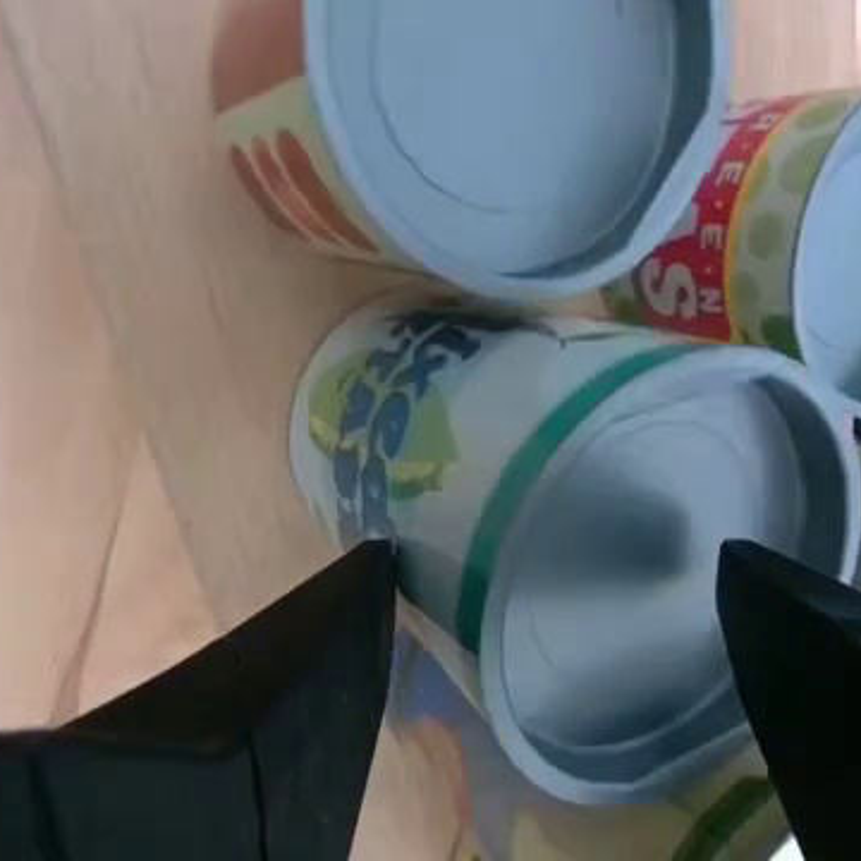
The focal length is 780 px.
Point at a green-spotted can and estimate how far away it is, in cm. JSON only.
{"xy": [560, 450], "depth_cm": 9.1}
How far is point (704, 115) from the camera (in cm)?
11.8
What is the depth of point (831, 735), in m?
0.08
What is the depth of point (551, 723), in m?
0.11
